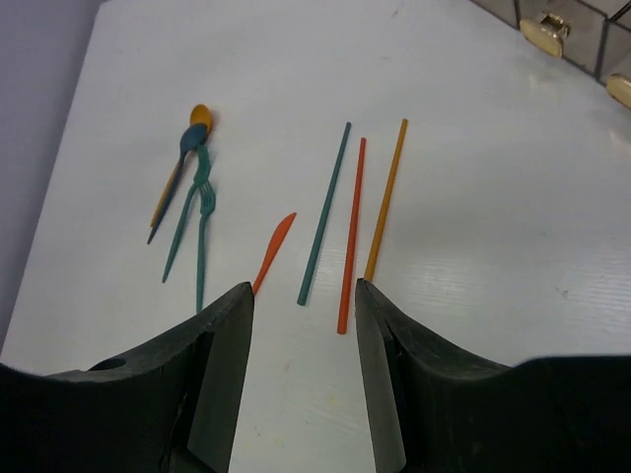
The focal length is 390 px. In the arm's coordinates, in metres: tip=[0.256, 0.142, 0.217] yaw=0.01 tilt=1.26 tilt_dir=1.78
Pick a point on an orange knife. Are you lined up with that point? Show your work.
Orange knife: at (274, 251)
Where the gripper would land if it went straight down: (441, 330)
Gap right in the image ≈ -0.160 m
Gap up in the image ≈ 0.090 m
Image right, in the arm's axes = (cos(yaw), sin(yaw)) = (cos(0.01), sin(0.01)) = (1.000, 0.010)
Image up, in the arm's axes = (-sin(yaw), cos(yaw)) = (-0.010, 1.000)
Move = gap right * image right + gap up * image up = -0.160 * (1.000, 0.010) + 0.090 * (-0.010, 1.000) = (-0.161, 0.088) m
Goal = tip + move = (0.256, 0.142) + (-0.161, 0.088) = (0.095, 0.230) m
Distance to move = sqrt((-0.161)^2 + 0.088^2) = 0.183 m
Lined up (within 0.02 m)? 0.183 >= 0.02, so no
